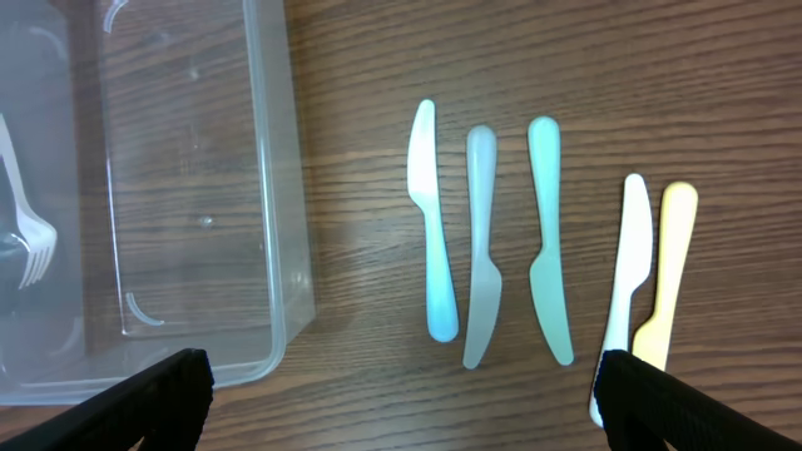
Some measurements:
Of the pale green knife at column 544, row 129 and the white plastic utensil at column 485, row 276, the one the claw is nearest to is the white plastic utensil.
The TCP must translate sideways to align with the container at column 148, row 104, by 8.1 inches to the left.
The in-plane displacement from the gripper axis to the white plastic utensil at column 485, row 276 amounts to 2.5 inches to the right and 3.4 inches down.
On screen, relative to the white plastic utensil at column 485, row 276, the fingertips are lower.
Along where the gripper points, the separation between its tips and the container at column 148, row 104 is 10.5 inches.
